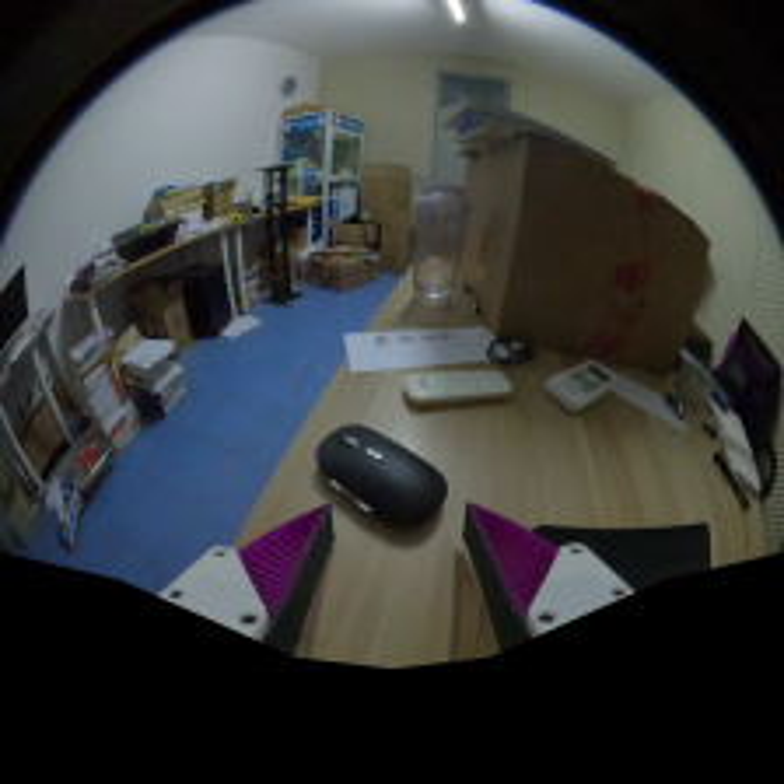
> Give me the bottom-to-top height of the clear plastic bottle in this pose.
198 mm
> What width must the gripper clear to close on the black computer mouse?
54 mm
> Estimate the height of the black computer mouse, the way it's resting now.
31 mm
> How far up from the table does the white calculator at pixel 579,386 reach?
19 mm
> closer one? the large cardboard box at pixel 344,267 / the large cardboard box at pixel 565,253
The large cardboard box at pixel 565,253
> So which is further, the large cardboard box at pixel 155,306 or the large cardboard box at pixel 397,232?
The large cardboard box at pixel 397,232
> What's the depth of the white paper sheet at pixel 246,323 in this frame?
2016 mm
